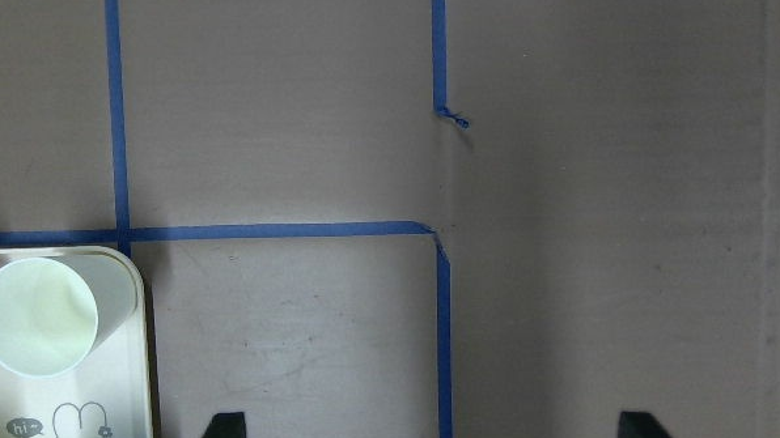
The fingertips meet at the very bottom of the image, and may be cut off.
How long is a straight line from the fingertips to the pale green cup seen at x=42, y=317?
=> 38.2 cm
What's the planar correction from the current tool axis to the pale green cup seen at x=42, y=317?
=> left: 26.5 cm, down: 5.3 cm
